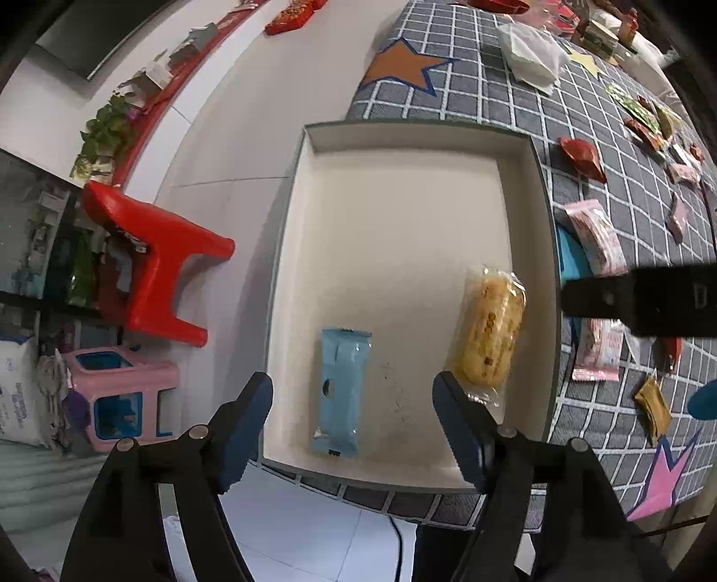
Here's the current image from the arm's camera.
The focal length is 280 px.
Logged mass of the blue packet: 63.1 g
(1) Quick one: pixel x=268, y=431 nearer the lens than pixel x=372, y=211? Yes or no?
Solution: yes
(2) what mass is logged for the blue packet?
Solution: 63.1 g
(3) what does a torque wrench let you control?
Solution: It lets you control how tightly a bolt or nut is fastened.
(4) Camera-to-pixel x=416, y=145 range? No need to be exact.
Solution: Around 0.22 meters.
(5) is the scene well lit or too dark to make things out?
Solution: Well lit
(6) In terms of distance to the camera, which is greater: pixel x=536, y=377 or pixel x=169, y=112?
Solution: The more distant is pixel x=169, y=112.
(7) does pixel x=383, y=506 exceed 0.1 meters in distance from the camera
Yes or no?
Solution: yes
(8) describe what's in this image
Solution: A shallow open box holding a blue packet and a clear-wrapped yellowish snack sits on a dark checked cloth with other packets around it, with black gripper fingers in front and a red stool on the floor to the left.
